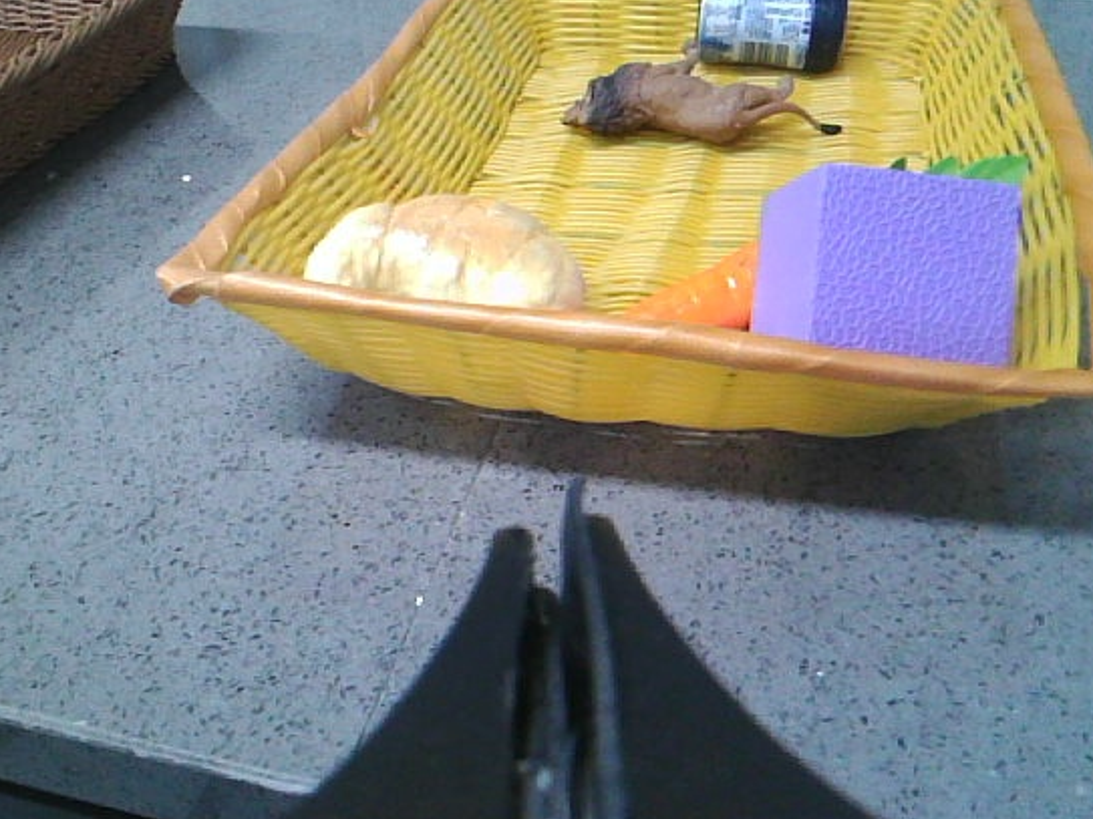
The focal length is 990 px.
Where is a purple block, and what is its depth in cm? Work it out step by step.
Position in the image: (886, 260)
Edge pixels: (761, 245), (1015, 276)
Span in the image = √((1015 - 761)² + (276 - 245)²) = 256 px
Real span ≈ 7.9 cm
Depth = focal length × real span / span in the image = 990 × 7.9 / 256 = 30.6 cm
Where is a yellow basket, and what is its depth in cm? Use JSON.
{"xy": [949, 71], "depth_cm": 50.8}
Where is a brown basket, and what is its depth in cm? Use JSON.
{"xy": [57, 55], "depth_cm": 49.7}
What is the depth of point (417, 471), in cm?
33.9
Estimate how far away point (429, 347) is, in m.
0.306
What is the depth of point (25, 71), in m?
0.478
